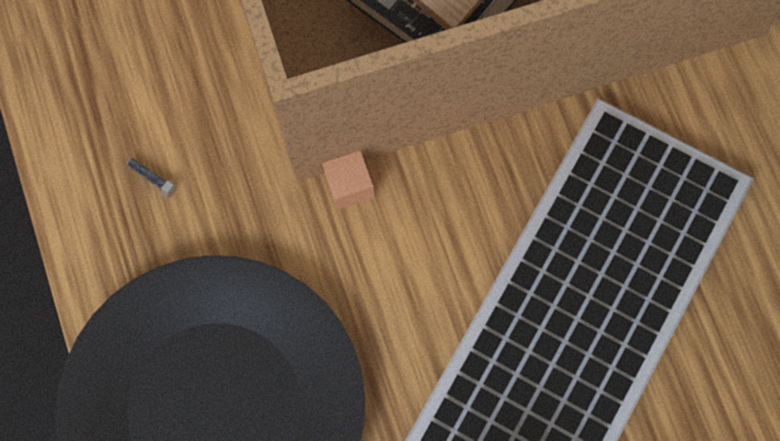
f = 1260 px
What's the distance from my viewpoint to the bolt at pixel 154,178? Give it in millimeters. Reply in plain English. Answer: Depth: 950 mm.
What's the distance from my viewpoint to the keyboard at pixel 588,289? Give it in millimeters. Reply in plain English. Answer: Depth: 914 mm.
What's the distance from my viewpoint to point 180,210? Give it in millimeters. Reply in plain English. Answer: Depth: 953 mm.
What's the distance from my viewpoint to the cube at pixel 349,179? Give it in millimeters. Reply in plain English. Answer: Depth: 926 mm.
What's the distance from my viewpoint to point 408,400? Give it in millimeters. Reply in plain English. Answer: Depth: 912 mm.
